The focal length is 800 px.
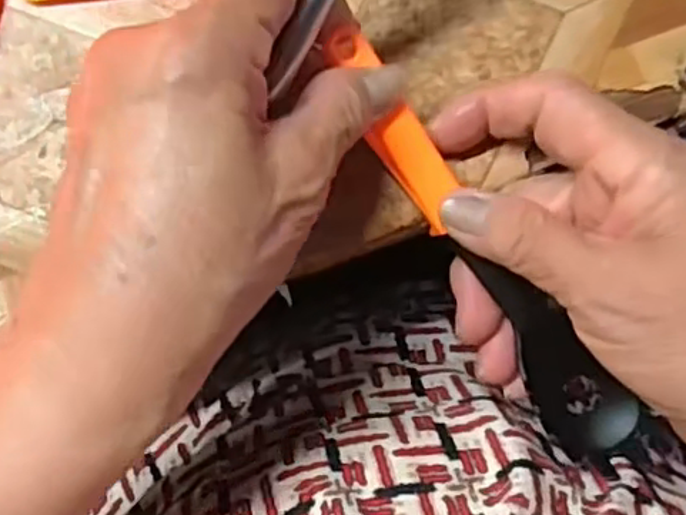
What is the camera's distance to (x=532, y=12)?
280 millimetres

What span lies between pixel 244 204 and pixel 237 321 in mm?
29

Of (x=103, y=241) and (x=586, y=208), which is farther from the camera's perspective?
(x=586, y=208)

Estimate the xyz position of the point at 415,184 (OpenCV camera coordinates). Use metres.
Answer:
(0.023, -0.024, 0.263)

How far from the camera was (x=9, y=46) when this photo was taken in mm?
264

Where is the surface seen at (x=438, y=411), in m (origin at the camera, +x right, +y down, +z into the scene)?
(0.033, 0.055, 0.299)

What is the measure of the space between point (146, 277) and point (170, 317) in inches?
0.43

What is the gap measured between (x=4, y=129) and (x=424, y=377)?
183mm

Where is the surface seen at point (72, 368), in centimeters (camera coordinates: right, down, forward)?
(-6.3, 2.6, 18.2)

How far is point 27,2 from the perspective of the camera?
26.4cm

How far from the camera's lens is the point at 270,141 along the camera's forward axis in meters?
0.202

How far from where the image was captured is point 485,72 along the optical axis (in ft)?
0.910

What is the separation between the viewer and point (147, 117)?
187 mm

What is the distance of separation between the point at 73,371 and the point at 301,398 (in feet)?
0.492

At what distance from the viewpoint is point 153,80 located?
186mm

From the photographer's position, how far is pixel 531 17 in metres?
0.279

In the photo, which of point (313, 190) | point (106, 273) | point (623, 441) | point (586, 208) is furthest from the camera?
point (623, 441)

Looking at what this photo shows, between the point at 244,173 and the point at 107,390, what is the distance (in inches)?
2.36

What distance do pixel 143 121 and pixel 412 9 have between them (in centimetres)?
12.6

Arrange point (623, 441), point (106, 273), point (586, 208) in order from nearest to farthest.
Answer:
point (106, 273), point (586, 208), point (623, 441)

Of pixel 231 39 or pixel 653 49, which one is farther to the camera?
pixel 653 49

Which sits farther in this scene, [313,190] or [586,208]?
[586,208]

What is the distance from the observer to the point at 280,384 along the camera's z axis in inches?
13.11
